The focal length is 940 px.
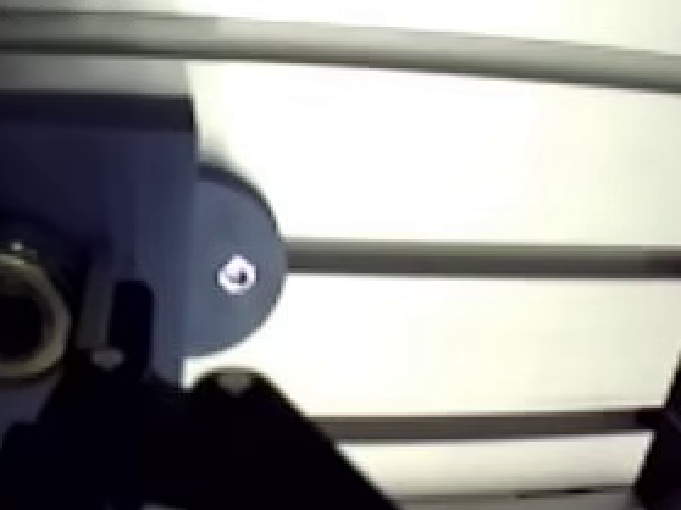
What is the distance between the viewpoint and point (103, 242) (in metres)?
0.181

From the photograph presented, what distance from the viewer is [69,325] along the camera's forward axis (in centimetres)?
17.3

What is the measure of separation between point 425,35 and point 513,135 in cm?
3.1

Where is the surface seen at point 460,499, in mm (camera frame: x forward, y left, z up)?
(261, -36, -69)

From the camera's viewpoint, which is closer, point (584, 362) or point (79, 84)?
point (79, 84)

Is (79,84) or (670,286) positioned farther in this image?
(670,286)

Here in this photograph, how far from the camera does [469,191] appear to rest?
21.9cm

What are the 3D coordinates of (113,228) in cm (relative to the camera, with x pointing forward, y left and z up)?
(18.0, 4.4, 0.5)

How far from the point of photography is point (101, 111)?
179 mm

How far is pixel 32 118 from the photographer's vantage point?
6.81 inches

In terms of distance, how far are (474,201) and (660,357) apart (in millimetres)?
79

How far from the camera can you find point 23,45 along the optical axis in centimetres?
18.7

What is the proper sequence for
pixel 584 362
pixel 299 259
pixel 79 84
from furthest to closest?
pixel 584 362
pixel 299 259
pixel 79 84

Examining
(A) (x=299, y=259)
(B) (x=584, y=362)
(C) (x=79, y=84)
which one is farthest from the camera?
(B) (x=584, y=362)

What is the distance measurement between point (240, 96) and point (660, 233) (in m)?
0.114

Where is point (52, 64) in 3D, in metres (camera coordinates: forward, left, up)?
(0.187, 0.060, 0.040)

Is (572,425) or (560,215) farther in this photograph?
(572,425)

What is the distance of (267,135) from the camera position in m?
0.204

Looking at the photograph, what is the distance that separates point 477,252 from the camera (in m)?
0.232

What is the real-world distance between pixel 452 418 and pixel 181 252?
0.340ft

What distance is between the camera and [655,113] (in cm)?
21.9

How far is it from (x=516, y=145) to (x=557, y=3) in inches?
1.35

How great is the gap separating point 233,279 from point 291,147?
0.032 m
